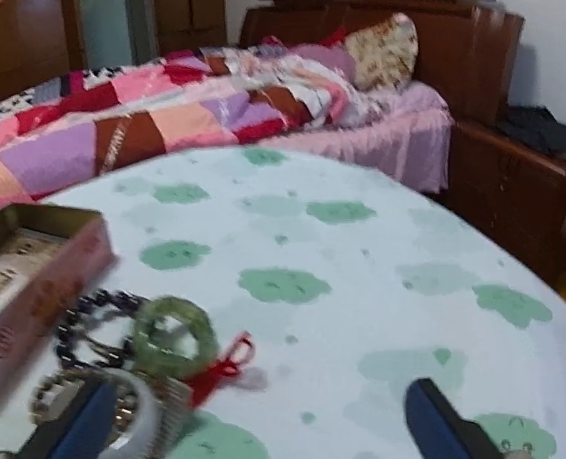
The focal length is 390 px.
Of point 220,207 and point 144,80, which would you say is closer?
point 220,207

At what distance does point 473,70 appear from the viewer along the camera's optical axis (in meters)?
1.277

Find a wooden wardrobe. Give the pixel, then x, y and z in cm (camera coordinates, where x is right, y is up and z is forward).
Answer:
(19, 8), at (-203.0, 187.9, 214.2)

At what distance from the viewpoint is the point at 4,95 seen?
7.803 ft

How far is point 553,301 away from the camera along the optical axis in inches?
9.79

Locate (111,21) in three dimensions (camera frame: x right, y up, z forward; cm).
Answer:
(-169.8, 222.1, 325.7)

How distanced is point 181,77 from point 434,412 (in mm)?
1352

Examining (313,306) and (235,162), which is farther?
(235,162)

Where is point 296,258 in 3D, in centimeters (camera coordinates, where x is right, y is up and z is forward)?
(1.2, -2.5, 32.1)

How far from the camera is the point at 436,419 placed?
0.082m

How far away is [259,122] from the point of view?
3.538 feet

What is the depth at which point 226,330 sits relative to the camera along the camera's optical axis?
254mm

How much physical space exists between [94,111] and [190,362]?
3.485 ft

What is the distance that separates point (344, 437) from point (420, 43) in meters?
1.656

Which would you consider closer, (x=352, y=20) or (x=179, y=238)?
(x=179, y=238)

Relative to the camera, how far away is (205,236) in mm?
357

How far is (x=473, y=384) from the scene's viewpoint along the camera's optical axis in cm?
19.3

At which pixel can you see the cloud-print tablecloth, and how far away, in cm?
(331,289), 28.6 cm
